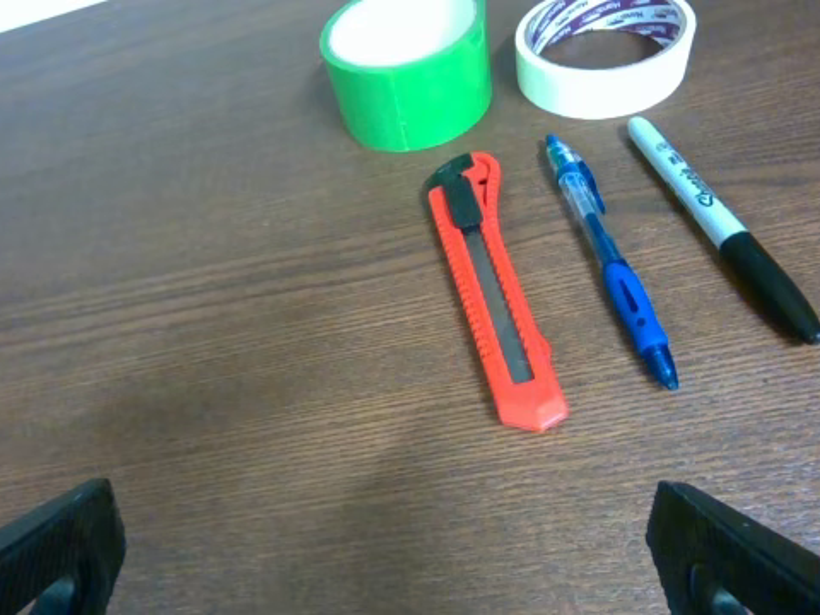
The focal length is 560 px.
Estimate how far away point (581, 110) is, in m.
0.290
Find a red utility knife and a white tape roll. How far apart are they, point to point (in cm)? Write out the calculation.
Red utility knife: at (465, 181), depth ≈ 26.9 cm
White tape roll: at (609, 93), depth ≈ 27.9 cm
Gap across the image ≈ 8.8 cm
Depth gap = 27.9 − 26.9 = 1.0 cm
Total distance = √(gap across the image² + depth gap²) = √(8.8² + 1.0²) = 8.9 cm
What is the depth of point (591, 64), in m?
0.318
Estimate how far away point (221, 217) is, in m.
0.313
